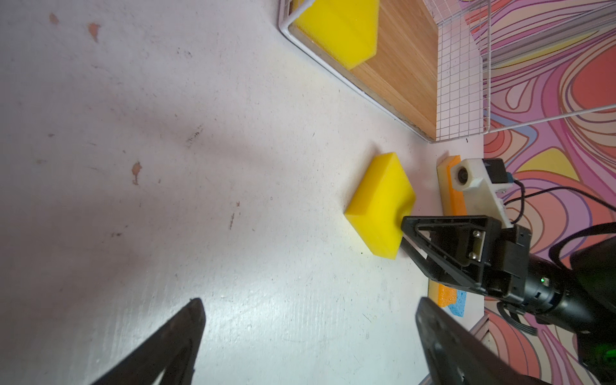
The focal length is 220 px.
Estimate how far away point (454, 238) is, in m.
0.236
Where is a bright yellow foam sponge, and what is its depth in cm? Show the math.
Position in the image: (381, 203)
Edge pixels: (366, 245), (397, 156)
Size in the image = √((397 - 366)² + (245 - 156)²) = 94 px
Real size ≈ 9.6 cm
Depth = focal length × real size / size in the image = 220 × 9.6 / 94 = 22.5 cm
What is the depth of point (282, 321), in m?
0.167
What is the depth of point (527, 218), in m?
0.589
